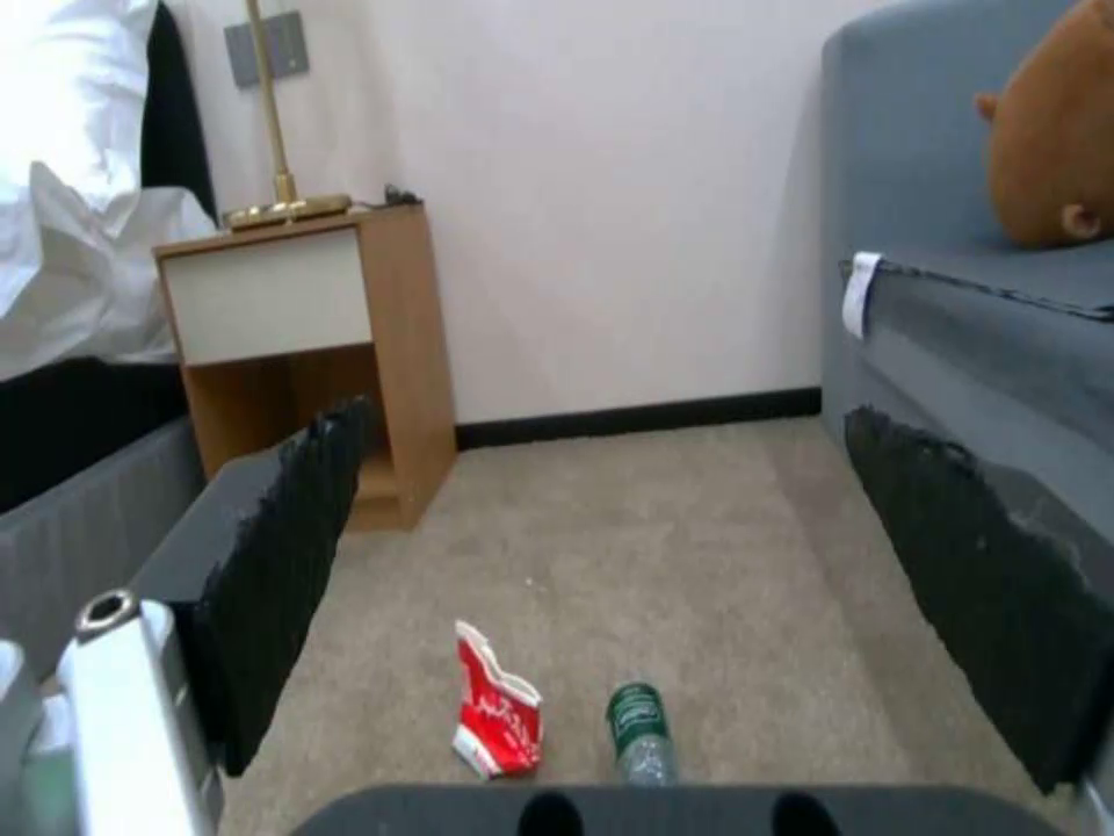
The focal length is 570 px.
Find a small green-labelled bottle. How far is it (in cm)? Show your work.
Pixel: (639, 729)
Edges: (613, 740), (669, 730)
Span in the image = sqrt((669 - 613)^2 + (740 - 730)^2) = 57 px
Real span: about 5.4 cm
Depth = focal length * real span / span in the image = 570 * 5.4 / 57 = 54.0 cm
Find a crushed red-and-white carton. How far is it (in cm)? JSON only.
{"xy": [497, 718], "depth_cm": 62.4}
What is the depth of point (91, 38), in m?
1.103
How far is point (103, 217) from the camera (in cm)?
99.4
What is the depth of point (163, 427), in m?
1.088
